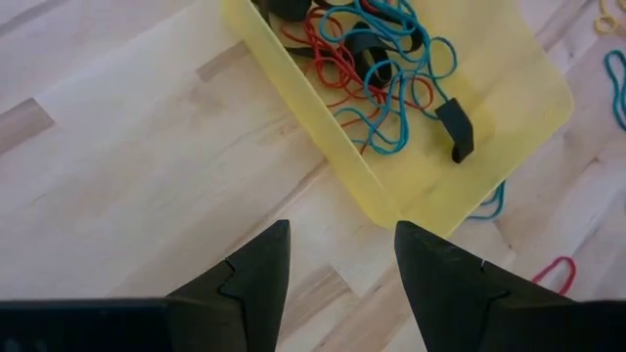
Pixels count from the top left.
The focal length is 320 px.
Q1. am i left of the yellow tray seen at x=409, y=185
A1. Yes.

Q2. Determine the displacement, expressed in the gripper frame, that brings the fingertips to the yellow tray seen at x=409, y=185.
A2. Right by 7.1cm, down by 4.4cm and forward by 16.0cm.

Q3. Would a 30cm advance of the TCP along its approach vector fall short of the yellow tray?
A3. No.

